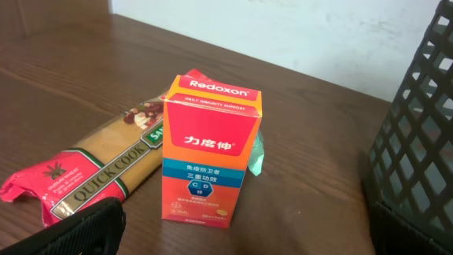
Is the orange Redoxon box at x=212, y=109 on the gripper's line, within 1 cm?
no
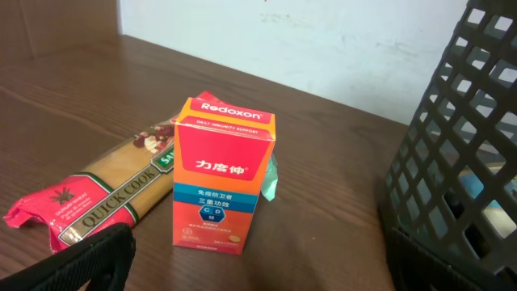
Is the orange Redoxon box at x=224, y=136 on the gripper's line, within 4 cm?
yes
